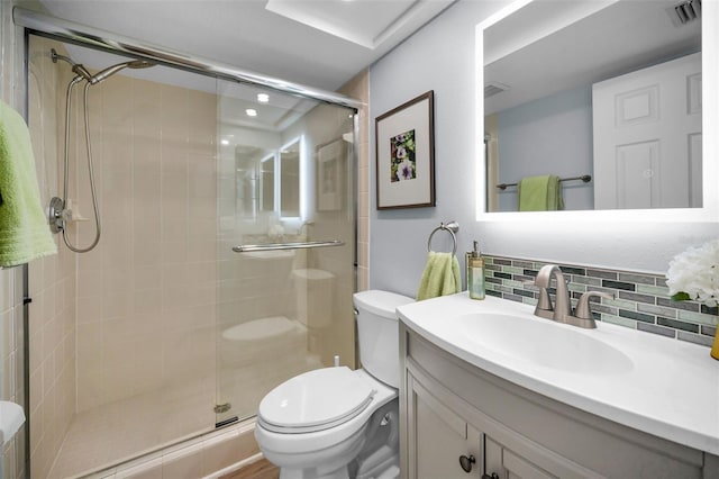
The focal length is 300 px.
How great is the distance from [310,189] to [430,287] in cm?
99

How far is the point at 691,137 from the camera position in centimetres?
77

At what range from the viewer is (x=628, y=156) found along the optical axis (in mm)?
860

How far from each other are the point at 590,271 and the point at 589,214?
181mm

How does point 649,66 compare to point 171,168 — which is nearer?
point 649,66

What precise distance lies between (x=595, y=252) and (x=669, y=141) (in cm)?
35

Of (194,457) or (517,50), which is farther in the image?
(194,457)

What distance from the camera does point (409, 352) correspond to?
0.97m

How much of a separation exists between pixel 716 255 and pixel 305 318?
178 centimetres

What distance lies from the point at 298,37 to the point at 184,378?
2.31 m

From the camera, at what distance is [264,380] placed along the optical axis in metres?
1.78

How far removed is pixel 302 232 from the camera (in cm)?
185

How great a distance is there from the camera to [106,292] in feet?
6.30

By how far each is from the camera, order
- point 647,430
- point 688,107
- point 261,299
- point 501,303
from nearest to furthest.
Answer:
point 647,430
point 688,107
point 501,303
point 261,299

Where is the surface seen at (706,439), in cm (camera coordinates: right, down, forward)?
(48, 27, 41)

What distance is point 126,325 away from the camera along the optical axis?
1.97 metres

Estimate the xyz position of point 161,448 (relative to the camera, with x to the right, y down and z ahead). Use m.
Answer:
(-0.99, 1.04, 1.47)

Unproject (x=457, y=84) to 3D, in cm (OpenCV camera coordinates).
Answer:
(44, -69, 132)

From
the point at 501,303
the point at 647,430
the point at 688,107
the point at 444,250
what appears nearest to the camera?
the point at 647,430

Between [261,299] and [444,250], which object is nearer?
[444,250]

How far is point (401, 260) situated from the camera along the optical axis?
165 cm

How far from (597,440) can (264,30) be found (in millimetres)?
1942

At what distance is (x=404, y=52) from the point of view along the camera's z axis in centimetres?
159
